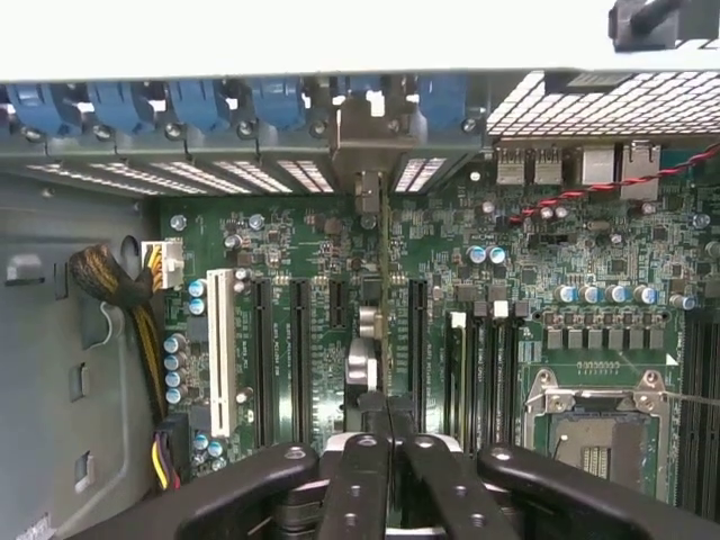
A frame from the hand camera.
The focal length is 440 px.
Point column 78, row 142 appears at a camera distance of 0.123 metres.
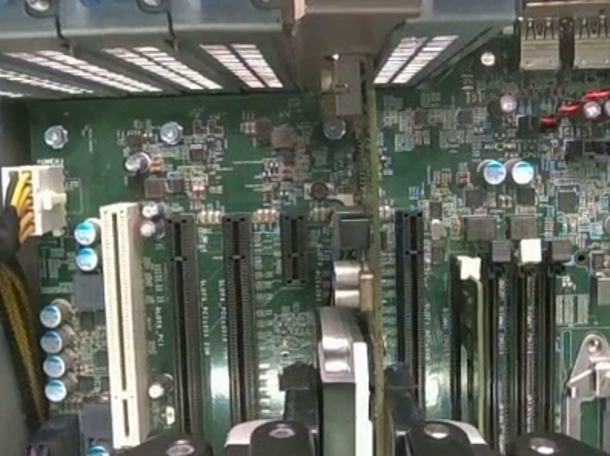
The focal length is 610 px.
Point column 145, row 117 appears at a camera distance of 0.217 metres.
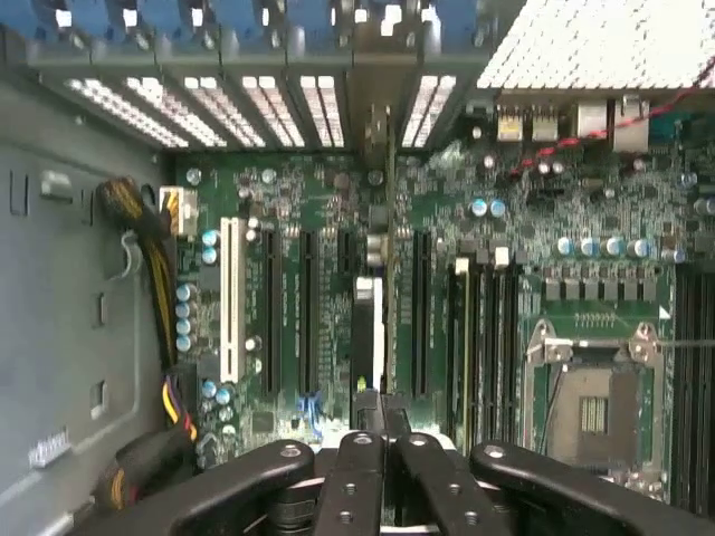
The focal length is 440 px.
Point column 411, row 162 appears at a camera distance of 0.240 metres.
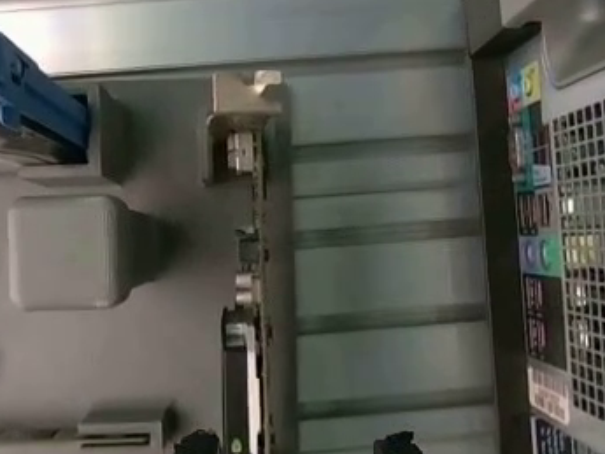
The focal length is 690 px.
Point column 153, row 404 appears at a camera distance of 0.309 metres.
